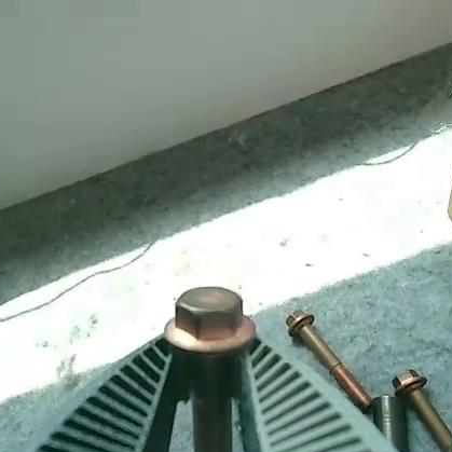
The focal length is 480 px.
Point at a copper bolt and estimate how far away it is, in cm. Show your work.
Pixel: (300, 323)
Endpoints: (290, 314), (371, 399)
Size in the image = √((371 − 290)² + (399 − 314)²) = 117 px
Physical size ≈ 7.2 cm
Distance from the camera = focal length × physical size / size in the image = 480 × 7.2 / 117 = 29.5 cm
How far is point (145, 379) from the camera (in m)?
0.101
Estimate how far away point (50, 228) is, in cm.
46.0
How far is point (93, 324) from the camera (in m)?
0.376
